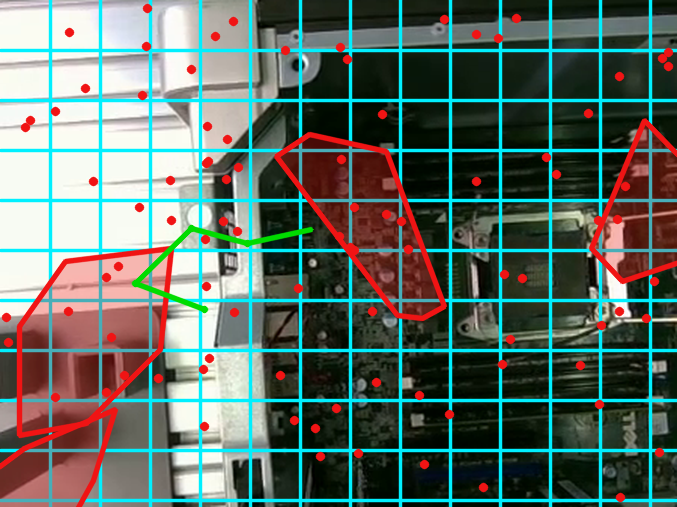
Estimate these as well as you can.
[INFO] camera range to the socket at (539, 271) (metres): 0.353
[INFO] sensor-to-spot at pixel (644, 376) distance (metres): 0.344
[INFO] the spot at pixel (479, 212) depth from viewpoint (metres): 0.357
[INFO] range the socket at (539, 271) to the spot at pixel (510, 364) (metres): 0.058
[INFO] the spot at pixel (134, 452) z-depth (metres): 0.363
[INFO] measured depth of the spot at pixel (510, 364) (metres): 0.350
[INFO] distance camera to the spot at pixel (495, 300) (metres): 0.352
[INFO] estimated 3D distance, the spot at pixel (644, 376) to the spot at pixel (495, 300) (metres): 0.100
